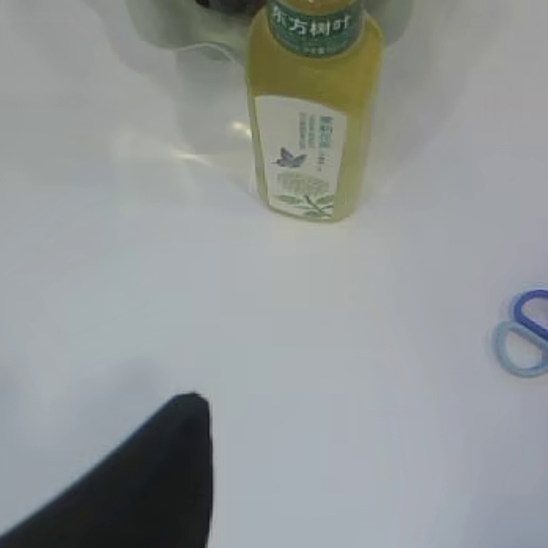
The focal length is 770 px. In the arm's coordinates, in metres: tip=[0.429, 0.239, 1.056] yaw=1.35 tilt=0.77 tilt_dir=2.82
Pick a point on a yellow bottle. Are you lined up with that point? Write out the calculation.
Yellow bottle: at (315, 77)
Where the gripper would land if lowered straight down: (321, 531)
Error right in the image ≈ -0.013 m
Error up in the image ≈ 0.178 m
Image right, in the arm's axes = (cos(yaw), sin(yaw)) = (cos(1.35), sin(1.35)) = (0.219, 0.976)
Image up, in the arm's axes = (-sin(yaw), cos(yaw)) = (-0.976, 0.219)
Move = error right × image right + error up × image up = -0.013 × (0.219, 0.976) + 0.178 × (-0.976, 0.219) = (-0.177, 0.026) m
Target = tip + move = (0.429, 0.239) + (-0.177, 0.026) = (0.252, 0.265) m
Distance to move = √((-0.177)² + 0.026²) = 0.179 m
Lined up (within 0.02 m)? 0.179 ≥ 0.02, so no
